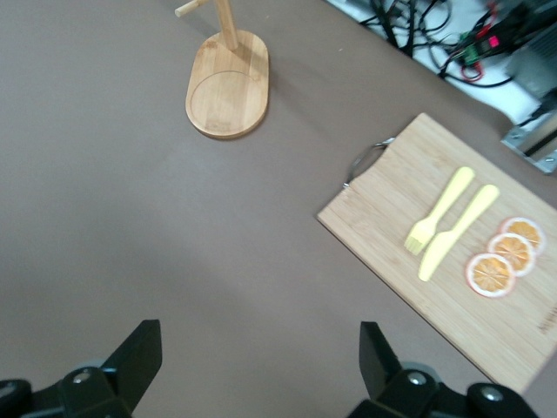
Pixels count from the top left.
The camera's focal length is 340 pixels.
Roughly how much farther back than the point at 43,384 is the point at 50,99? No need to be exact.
about 15 centimeters
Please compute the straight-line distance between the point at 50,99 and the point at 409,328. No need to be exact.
about 69 centimeters
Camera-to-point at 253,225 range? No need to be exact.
about 50 centimeters
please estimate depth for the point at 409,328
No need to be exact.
about 44 centimeters
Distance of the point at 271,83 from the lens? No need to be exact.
about 58 centimeters
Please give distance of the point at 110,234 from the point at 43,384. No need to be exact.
about 21 centimeters
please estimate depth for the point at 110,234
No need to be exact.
about 51 centimeters
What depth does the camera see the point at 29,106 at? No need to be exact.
about 59 centimeters
